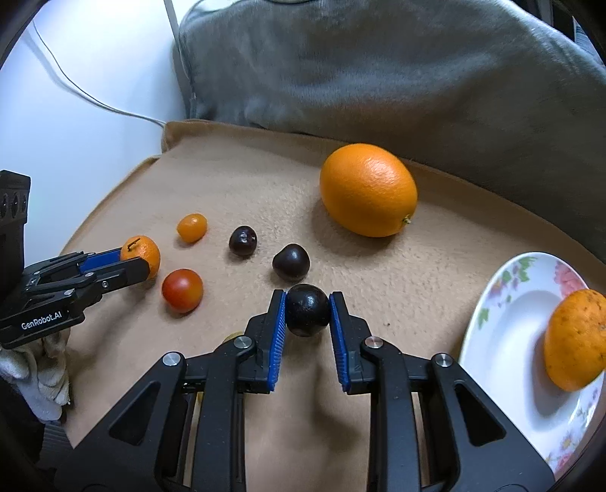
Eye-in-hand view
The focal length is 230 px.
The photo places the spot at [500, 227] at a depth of 15.0 cm.
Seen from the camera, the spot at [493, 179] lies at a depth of 14.7 cm.
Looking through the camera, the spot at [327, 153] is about 23.4 cm away.
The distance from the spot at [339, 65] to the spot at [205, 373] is 22.3 cm.
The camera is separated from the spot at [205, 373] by 6.6 cm.
